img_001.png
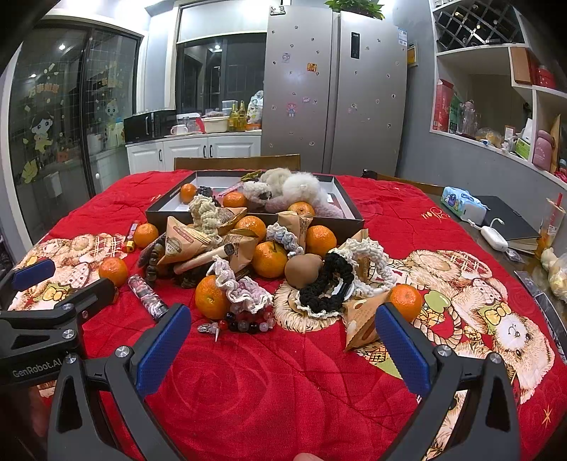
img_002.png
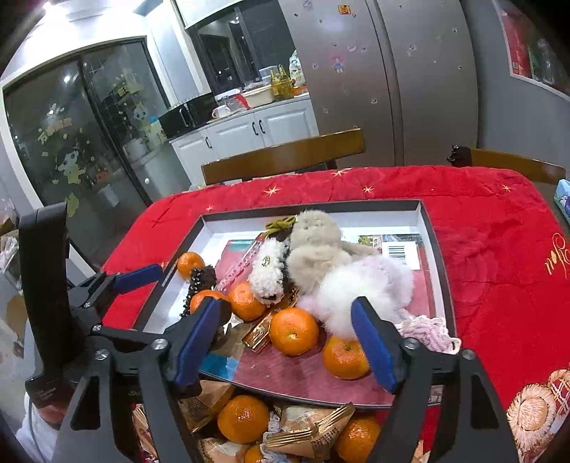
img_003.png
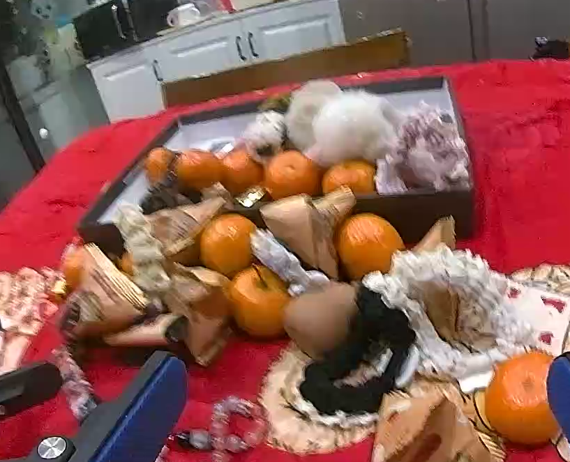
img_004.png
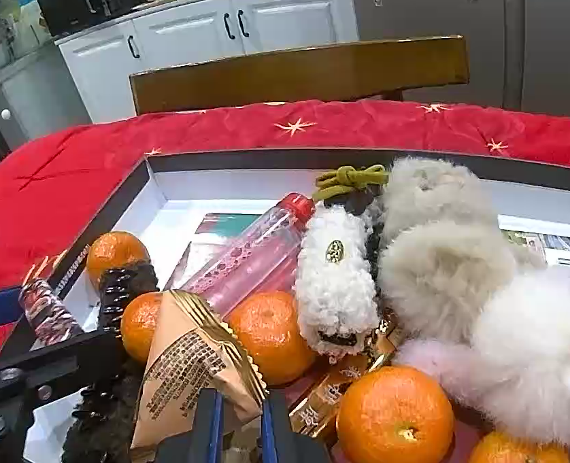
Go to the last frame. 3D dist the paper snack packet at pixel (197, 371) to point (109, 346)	0.04 m
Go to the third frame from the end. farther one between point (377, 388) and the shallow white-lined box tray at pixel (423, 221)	The shallow white-lined box tray at pixel (423, 221)
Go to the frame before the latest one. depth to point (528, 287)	0.20 m
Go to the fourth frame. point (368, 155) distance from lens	0.24 m
